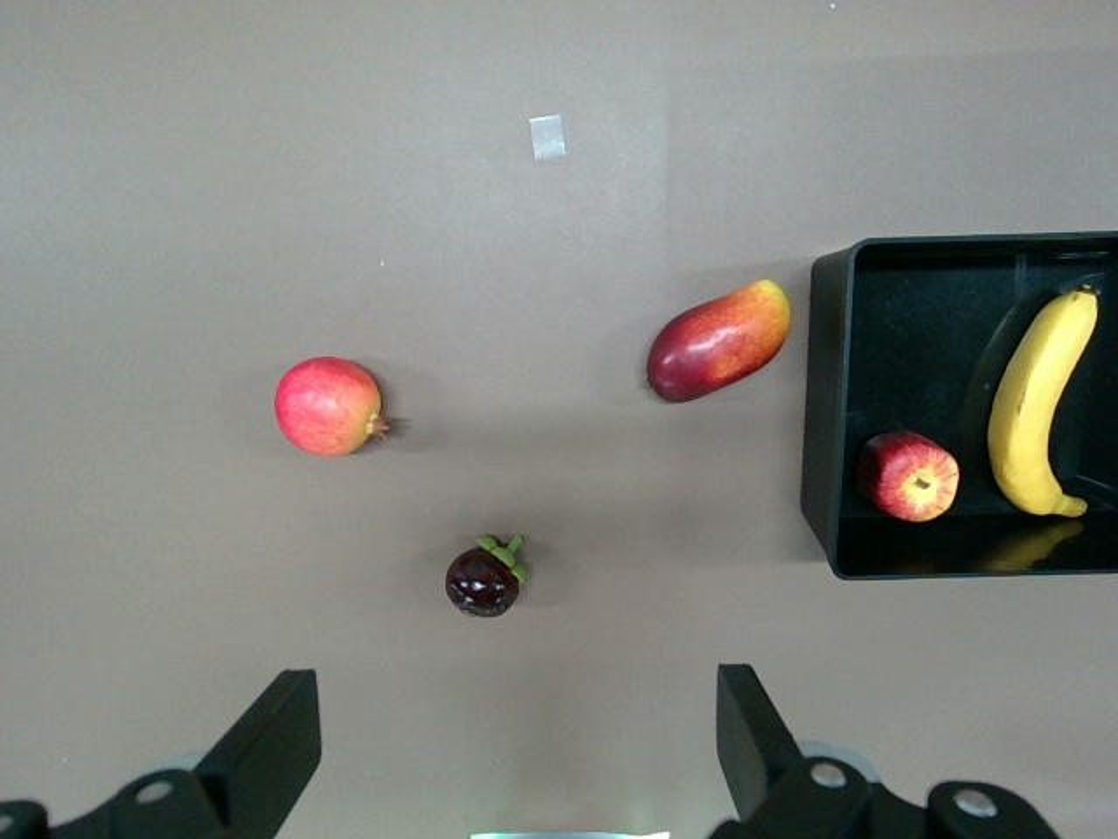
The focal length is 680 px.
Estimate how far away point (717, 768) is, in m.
0.640
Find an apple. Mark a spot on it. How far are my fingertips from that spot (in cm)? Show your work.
Where the fingertips would meet: at (522, 683), depth ≈ 16.4 cm
Apple: at (905, 472), depth ≈ 51.1 cm
Ahead = object depth − fingertip depth = 51.1 − 16.4 = 34.7 cm
Right of the fingertips ≈ 26.9 cm
Down from the fingertips ≈ -2.8 cm
Straight-line distance = √(ahead² + right² + down²) = √(34.7² + 26.9² + (-2.8)²) = 44.0 cm
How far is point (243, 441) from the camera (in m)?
0.573
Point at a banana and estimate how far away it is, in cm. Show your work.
Pixel: (1045, 357)
Opposite edges: (1034, 514), (1045, 307)
Apparent size = √((1045 − 1034)² + (514 − 307)²) = 207 px
Real size ≈ 16.9 cm
Distance from the camera = focal length × real size / apparent size = 680 × 16.9 / 207 = 55.5 cm
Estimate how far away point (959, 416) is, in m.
0.562
